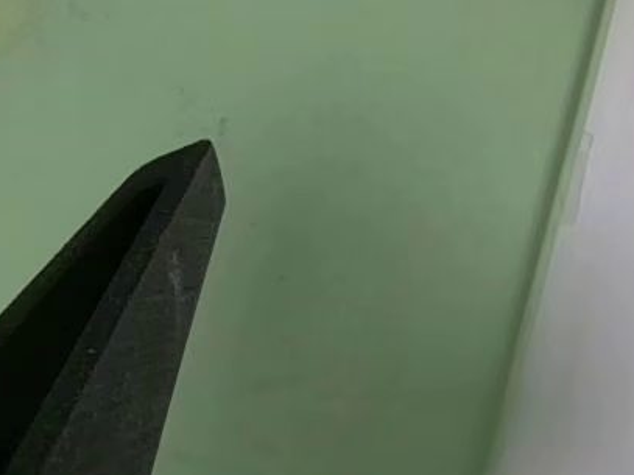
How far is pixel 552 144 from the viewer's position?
302 mm

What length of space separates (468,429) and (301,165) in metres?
0.095

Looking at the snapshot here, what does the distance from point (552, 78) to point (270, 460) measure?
142 millimetres

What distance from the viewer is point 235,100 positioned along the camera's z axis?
0.326 meters

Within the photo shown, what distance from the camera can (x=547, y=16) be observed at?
0.318 metres

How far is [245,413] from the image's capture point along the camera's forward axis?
0.289m

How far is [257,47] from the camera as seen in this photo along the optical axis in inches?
13.08

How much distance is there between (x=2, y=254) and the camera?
0.320 m

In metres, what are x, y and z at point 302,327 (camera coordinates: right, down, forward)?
(-0.003, 0.026, 0.295)

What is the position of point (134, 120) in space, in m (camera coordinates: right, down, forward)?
(-0.054, -0.036, 0.329)

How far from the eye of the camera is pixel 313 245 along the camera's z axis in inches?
11.96

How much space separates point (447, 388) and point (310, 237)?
0.061 metres

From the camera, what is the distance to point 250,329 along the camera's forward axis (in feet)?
0.978

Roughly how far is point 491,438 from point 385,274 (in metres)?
0.057

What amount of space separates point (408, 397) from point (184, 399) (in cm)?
6.2

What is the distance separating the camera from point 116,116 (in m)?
0.331

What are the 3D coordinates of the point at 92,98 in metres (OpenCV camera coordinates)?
(-0.068, -0.044, 0.335)
